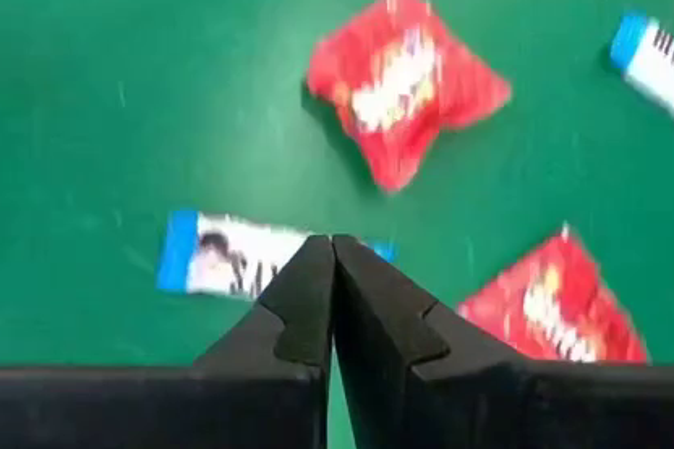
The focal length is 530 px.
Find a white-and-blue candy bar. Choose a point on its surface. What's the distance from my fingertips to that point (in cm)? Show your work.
Where the fingertips would meet: pixel (335, 261), depth ≈ 11.0 cm
White-and-blue candy bar: pixel (235, 258), depth ≈ 21.9 cm
Ahead = object depth − fingertip depth = 21.9 − 11.0 = 10.9 cm
Right of the fingertips ≈ -3.1 cm
Down from the fingertips ≈ 1.8 cm
Straight-line distance = √(ahead² + right² + down²) = √(10.9² + (-3.1)² + 1.8²) = 11.5 cm
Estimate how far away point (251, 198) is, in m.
0.23
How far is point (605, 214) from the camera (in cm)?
25.6
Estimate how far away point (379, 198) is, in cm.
23.6
